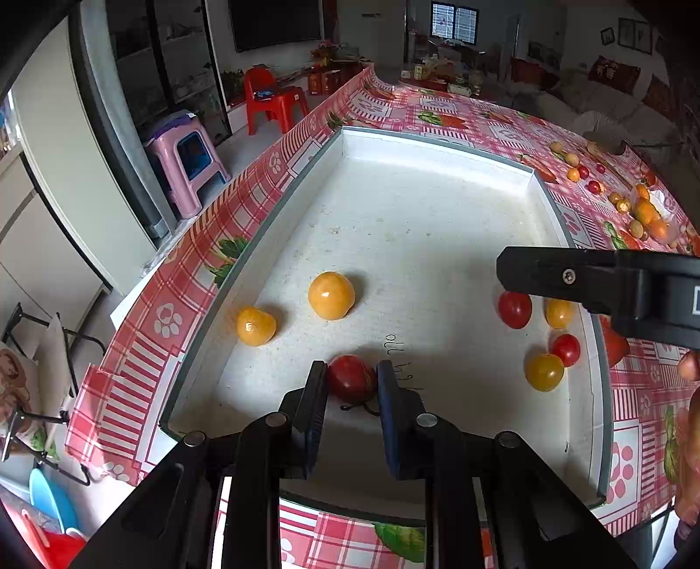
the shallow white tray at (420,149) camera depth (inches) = 9.2
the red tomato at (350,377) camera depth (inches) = 4.3
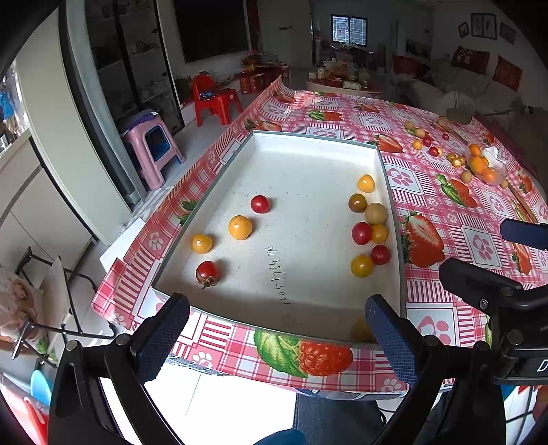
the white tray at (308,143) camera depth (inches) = 12.5
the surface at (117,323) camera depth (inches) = 5.5
